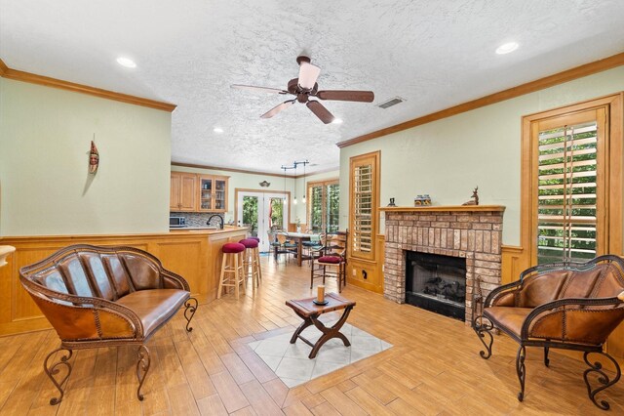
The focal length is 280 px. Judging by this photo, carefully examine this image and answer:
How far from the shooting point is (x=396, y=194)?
4.55 metres

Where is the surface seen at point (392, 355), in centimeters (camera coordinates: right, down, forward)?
(76, 139, 261)

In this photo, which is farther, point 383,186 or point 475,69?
point 383,186

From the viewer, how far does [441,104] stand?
3682 mm

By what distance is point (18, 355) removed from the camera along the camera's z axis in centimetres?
250

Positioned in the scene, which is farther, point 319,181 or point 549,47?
point 319,181

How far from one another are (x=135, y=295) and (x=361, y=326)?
2437mm

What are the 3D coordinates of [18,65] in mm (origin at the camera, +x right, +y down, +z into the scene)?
(-2978, -1437, 2807)

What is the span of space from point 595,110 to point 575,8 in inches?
47.9

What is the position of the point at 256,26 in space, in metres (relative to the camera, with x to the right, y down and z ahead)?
(-0.43, -1.41, 2.16)

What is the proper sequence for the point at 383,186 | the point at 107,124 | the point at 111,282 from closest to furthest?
the point at 111,282 → the point at 107,124 → the point at 383,186

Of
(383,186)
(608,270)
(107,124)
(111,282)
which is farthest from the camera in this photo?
(383,186)

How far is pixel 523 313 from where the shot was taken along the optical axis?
2410mm

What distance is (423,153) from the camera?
13.6ft

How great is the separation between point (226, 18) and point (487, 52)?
88.0 inches

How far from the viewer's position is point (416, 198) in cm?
414

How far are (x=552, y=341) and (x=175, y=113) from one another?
4882 mm

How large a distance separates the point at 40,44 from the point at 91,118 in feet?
3.25

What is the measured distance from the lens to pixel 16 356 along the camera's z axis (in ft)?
8.13

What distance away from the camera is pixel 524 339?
2.06m

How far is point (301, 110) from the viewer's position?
3.83 meters

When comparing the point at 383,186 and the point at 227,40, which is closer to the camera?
the point at 227,40

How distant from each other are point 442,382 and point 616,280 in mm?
1529
